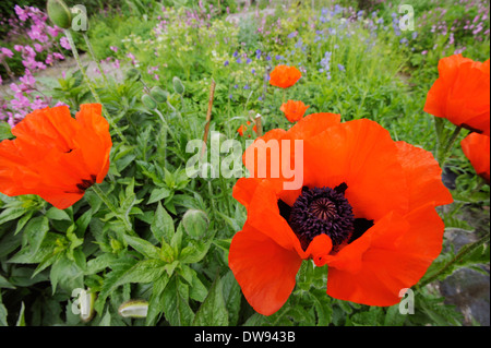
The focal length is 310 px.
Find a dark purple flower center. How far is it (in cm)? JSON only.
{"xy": [324, 216], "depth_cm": 19.9}
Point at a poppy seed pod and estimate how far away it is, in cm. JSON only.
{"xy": [195, 223], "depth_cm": 25.7}
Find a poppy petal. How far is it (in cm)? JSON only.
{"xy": [392, 261], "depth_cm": 16.8}
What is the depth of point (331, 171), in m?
0.212
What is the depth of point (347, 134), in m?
0.186
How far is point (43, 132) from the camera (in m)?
0.229
